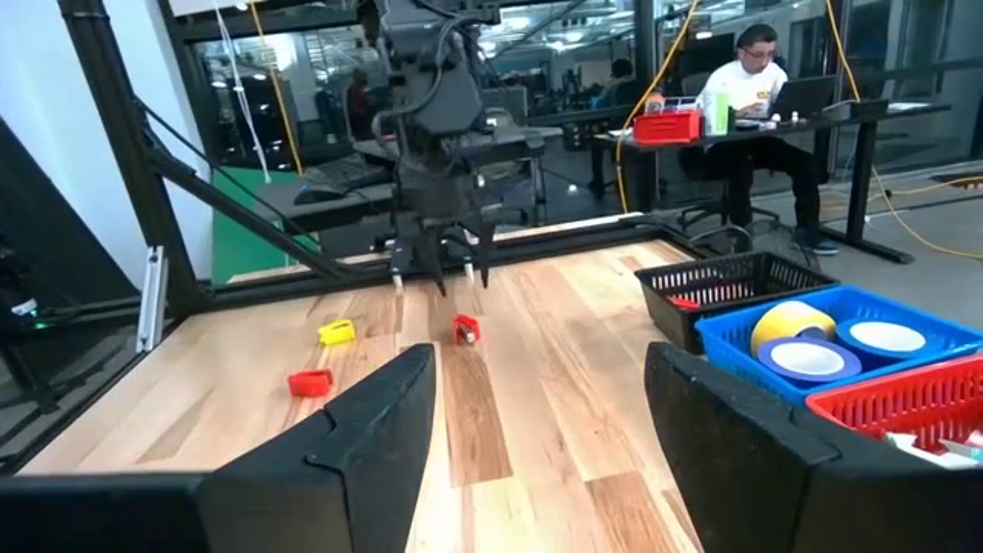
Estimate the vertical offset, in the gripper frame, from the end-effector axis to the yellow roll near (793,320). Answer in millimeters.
The gripper's vertical error to the yellow roll near (793,320), expressed in its own frame, is 107 mm down.
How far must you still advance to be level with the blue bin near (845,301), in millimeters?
Projected onto the approach axis, the distance from the fingertips to the blue bin near (845,301) comes to 288 mm.
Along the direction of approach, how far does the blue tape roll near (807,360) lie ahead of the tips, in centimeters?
The forward offset of the blue tape roll near (807,360) from the gripper's fingertips along the gripper's axis is 20.2 cm.
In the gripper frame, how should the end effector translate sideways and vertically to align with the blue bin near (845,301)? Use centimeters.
The sideways and vertical offset from the gripper's axis to the blue bin near (845,301) is 28.0 cm right and 10.8 cm down.
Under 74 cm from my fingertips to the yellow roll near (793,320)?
yes
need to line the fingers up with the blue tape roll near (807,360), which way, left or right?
Measured against the claw, the blue tape roll near (807,360) lies right.
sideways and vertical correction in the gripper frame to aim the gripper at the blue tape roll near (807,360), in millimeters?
Aligning the claw with the blue tape roll near (807,360) in the tool frame takes 199 mm right and 115 mm down.
